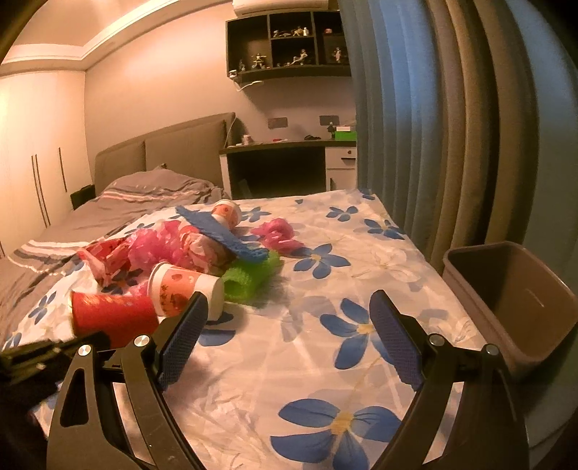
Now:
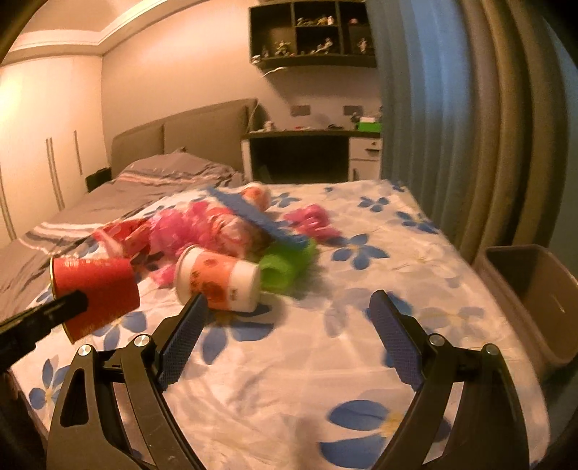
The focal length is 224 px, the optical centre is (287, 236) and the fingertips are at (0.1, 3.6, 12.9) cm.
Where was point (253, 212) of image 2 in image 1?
[217, 229]
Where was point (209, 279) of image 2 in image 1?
[176, 292]
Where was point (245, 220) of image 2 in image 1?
[209, 237]
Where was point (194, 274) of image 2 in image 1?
[163, 288]
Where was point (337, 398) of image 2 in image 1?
[290, 396]
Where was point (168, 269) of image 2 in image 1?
[144, 284]
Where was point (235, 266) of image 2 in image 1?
[198, 279]
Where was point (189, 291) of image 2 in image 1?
[159, 302]
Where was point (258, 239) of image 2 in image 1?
[222, 254]
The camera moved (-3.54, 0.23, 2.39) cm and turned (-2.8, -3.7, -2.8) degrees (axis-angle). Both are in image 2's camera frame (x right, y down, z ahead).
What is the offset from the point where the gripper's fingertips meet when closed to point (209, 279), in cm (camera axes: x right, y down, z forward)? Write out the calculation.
In image 1: (176, 292)
Lens distortion: too large to triangulate
Depth: about 21.2 cm
Right of the camera: about -7.9 cm
Down from the camera: about 4.3 cm
From the fingertips = (right, down, depth) - fingertips = (-7.9, 4.3, 21.2) - (0.1, 3.6, 12.9) = (-8.0, 0.7, 8.3) cm
Between the fingers? no
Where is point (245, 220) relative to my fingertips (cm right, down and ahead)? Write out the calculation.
In image 1: (209, 237)
Lens distortion: too large to triangulate
Depth: about 28.6 cm
Right of the camera = (x - centre x) * depth / focal length = (245 - 287) * 28.6 / 224 = -5.4 cm
Down from the camera = (y - centre y) * depth / focal length = (220 - 236) * 28.6 / 224 = -2.0 cm
From the fingertips = (right, down, depth) - fingertips = (-5.4, -2.0, 28.6) - (0.1, 3.6, 12.9) = (-5.5, -5.6, 15.7) cm
Between the fingers? no
